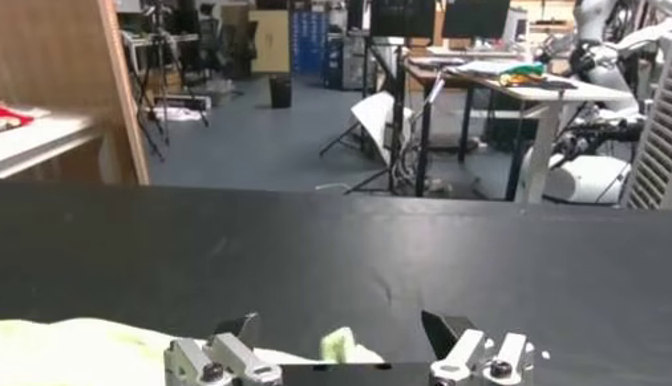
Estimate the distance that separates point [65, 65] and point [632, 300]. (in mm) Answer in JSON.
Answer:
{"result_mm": 1614}
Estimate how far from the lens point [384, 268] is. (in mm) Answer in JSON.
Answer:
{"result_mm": 447}
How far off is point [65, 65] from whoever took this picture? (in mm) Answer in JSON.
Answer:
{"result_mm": 1409}
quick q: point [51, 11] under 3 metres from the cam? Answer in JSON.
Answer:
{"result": true}
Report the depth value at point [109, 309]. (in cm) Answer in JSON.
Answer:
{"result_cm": 37.7}
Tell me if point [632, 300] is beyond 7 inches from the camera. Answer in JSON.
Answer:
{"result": true}
